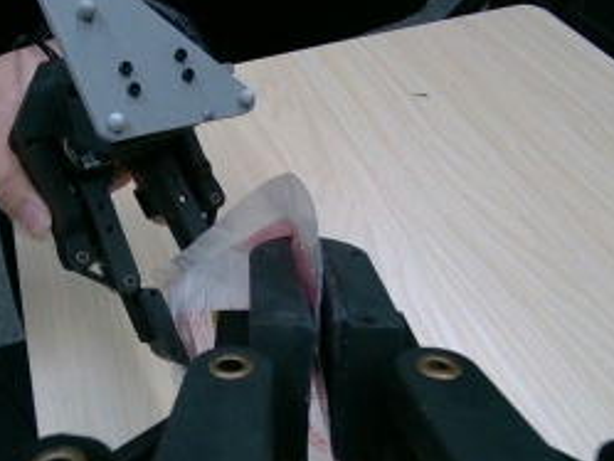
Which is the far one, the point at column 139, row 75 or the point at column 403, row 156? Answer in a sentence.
In this photo, of the point at column 139, row 75 and the point at column 403, row 156, the more distant one is the point at column 403, row 156.
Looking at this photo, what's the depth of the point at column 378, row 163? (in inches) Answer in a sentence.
The point at column 378, row 163 is at a depth of 18.0in.
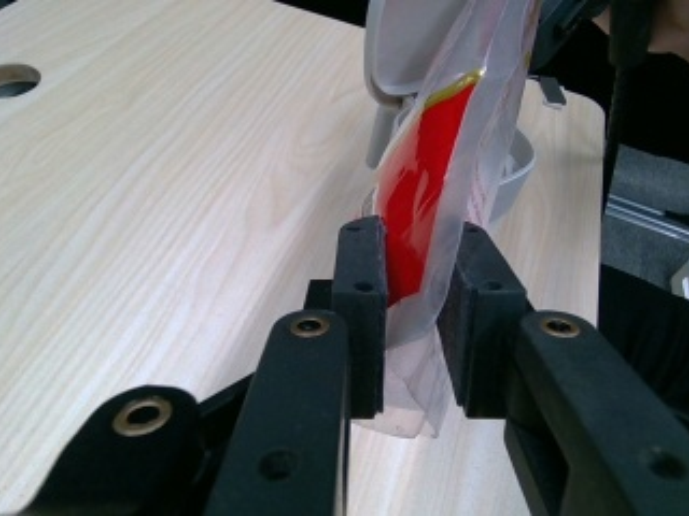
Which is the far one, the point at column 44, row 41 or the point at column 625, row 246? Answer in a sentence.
In this photo, of the point at column 44, row 41 and the point at column 625, row 246, the more distant one is the point at column 625, row 246.
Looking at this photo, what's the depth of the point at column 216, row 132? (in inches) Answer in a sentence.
The point at column 216, row 132 is at a depth of 15.8in.
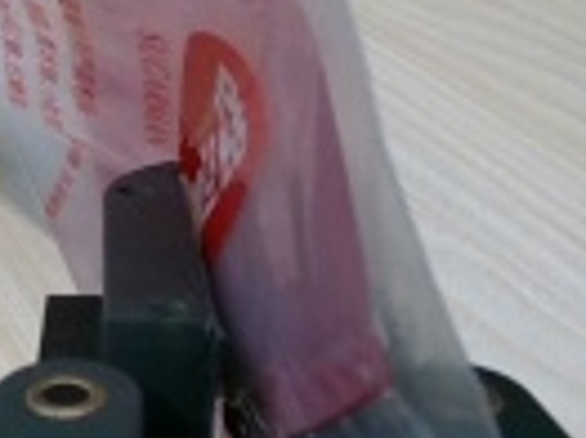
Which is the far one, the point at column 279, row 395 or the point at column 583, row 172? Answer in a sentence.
In this photo, of the point at column 279, row 395 and the point at column 583, row 172, the more distant one is the point at column 583, row 172.
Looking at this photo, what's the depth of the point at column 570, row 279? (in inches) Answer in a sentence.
The point at column 570, row 279 is at a depth of 12.6in.
